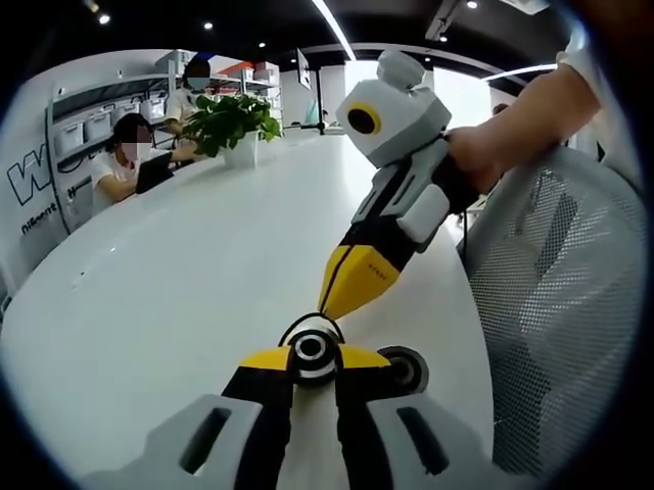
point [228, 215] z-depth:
0.35 m
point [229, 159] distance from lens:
0.70 m
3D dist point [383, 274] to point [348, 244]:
0.04 m
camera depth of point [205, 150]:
0.63 m
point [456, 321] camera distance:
0.15 m
